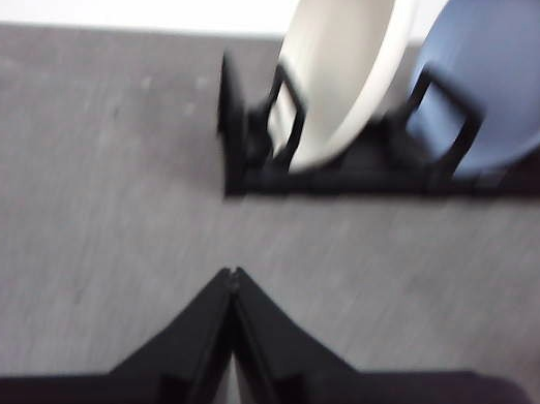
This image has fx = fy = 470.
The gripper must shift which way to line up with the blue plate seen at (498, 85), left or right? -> Right.
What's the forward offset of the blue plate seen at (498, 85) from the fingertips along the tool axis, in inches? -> Around 12.5 in.
